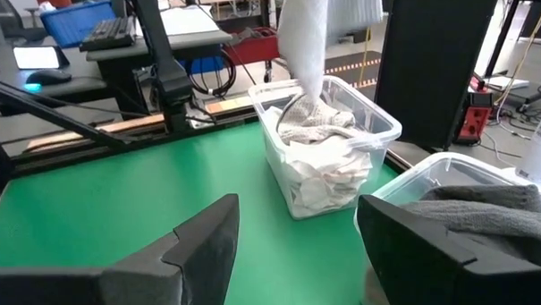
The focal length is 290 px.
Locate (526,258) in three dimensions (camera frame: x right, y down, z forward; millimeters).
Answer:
(214, 89, 234)

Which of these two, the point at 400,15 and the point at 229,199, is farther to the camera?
the point at 400,15

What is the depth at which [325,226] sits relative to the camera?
0.479m

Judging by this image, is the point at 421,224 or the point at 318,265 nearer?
the point at 421,224

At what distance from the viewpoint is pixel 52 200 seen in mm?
583

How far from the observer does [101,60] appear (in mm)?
902

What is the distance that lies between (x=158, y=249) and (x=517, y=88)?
12.412 ft

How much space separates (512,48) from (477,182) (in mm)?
4020

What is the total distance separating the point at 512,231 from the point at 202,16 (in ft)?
4.351

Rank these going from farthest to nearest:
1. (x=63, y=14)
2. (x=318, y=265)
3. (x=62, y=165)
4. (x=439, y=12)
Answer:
(x=63, y=14) > (x=439, y=12) > (x=62, y=165) > (x=318, y=265)

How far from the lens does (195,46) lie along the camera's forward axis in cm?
101.9

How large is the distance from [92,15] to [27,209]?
2.523 meters

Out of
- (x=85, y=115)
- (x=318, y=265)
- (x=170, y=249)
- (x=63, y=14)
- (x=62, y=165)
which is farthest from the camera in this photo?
(x=63, y=14)

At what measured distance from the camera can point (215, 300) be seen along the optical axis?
0.254ft

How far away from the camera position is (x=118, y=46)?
93.4cm

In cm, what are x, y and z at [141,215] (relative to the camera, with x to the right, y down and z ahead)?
(-23.7, 11.5, 53.4)

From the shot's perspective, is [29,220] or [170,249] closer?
[170,249]

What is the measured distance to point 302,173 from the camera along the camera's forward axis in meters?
0.427

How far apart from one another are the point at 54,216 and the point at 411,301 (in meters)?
0.652

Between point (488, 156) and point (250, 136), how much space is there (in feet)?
6.978

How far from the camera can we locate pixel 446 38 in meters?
1.734

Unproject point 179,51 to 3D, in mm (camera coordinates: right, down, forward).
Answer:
(-313, -347, 1003)

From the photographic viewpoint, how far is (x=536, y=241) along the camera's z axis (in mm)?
225
